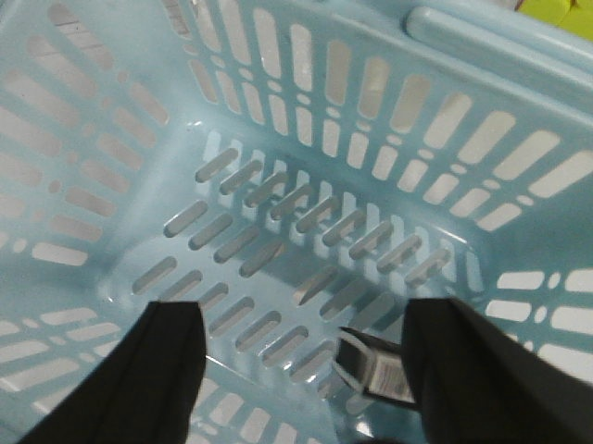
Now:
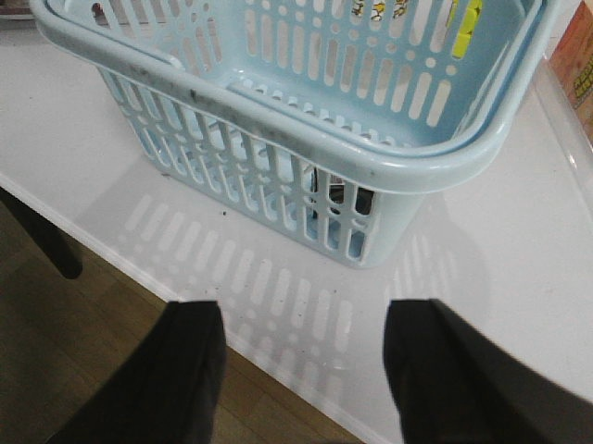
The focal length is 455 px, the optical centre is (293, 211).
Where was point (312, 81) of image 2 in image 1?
[305, 147]
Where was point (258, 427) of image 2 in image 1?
hidden
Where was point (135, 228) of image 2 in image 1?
hidden
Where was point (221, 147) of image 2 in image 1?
hidden
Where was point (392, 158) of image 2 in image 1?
out of view
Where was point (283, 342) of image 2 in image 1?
out of view
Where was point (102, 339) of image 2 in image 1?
hidden
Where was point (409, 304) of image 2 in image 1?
on the gripper
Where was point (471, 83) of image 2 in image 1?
[559, 231]
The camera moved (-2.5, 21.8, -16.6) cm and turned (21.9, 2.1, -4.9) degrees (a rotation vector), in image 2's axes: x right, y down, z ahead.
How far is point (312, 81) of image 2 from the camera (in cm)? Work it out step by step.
Match in image 1: (305, 147)
Lens distortion: small
Corrected for the turn = (305, 147) rotated by (-21.9, -2.1, 4.9) degrees = (286, 324)
Shift in y = 324 - 81 = 243 px
Pixels from centre = 324 - 211 = 113 px
Depth = (focal length * move down - pixels from centre * move ahead) / shift = (455 * 21.8 - 113 * (-16.6)) / 243 = (9919 - (-1875.8)) / 243 = 11794.8 / 243 = 48.5 cm
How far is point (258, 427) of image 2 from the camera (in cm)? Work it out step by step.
Match in image 1: hidden, so can't triangulate
Depth: about 104.4 cm
